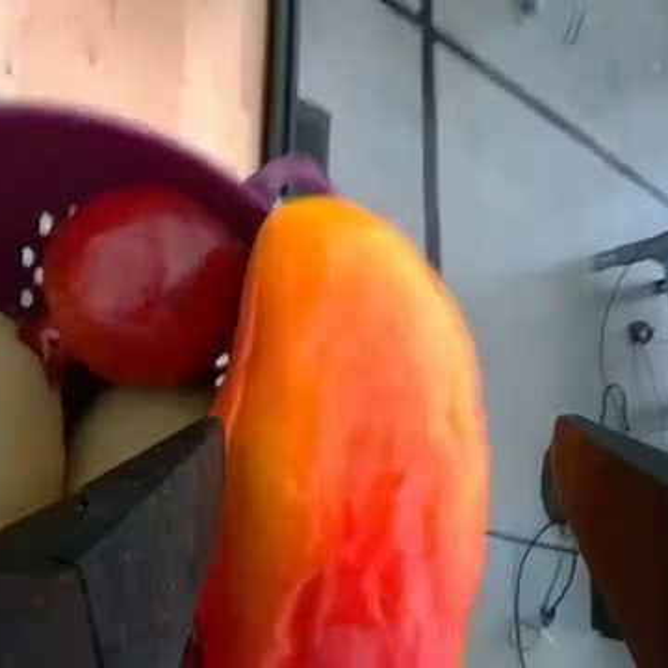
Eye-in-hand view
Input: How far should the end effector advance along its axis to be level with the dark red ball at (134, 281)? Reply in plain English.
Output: The along-axis distance from the fingertips to the dark red ball at (134, 281) works out to 29 millimeters.
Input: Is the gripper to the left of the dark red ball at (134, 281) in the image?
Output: No.
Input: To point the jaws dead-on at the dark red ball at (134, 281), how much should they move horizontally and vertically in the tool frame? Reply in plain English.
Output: The sideways and vertical offset from the gripper's axis to the dark red ball at (134, 281) is 53 millimeters left and 22 millimeters up.
